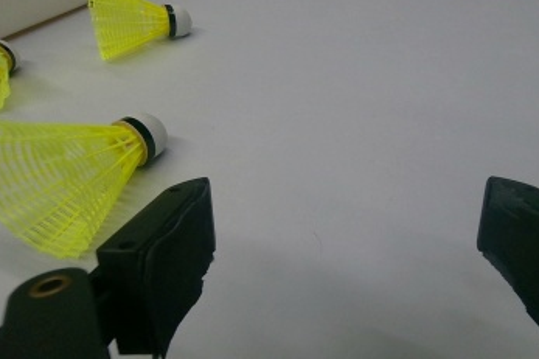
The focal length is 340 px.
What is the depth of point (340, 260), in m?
0.145
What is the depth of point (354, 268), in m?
0.142
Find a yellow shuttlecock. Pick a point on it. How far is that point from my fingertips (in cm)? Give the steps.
Where the fingertips would meet: at (342, 192), depth ≈ 11.2 cm
Yellow shuttlecock: at (70, 151), depth ≈ 15.5 cm
Ahead = object depth - fingertip depth = 15.5 - 11.2 = 4.3 cm
Right of the fingertips ≈ -12.2 cm
Down from the fingertips ≈ -1.6 cm
Straight-line distance = √(ahead² + right² + down²) = √(4.3² + (-12.2)² + (-1.6)²) = 13.0 cm
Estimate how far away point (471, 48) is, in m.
0.279
